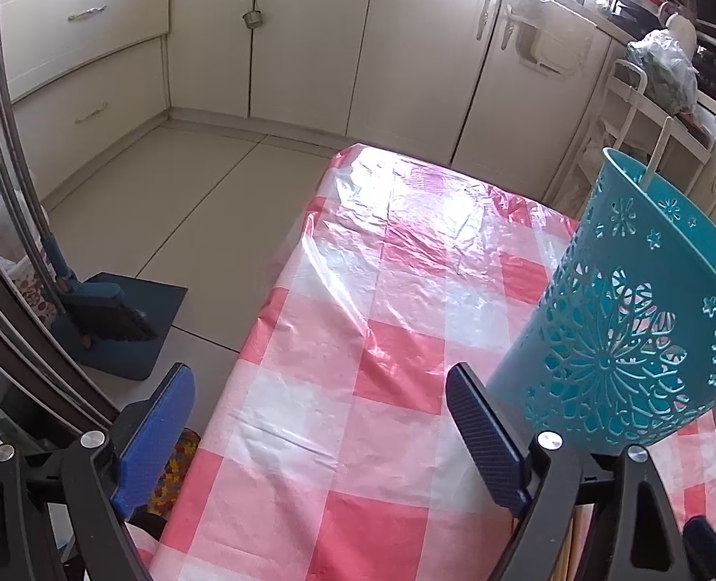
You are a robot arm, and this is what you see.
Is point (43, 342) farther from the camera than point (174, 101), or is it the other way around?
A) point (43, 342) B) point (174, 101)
B)
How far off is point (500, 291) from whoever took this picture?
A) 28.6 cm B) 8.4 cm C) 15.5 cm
A)
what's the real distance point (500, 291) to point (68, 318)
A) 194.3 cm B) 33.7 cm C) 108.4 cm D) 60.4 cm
D)
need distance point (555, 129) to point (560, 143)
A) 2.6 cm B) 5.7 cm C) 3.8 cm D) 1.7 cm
B)
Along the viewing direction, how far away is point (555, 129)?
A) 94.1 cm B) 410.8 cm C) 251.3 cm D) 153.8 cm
A)
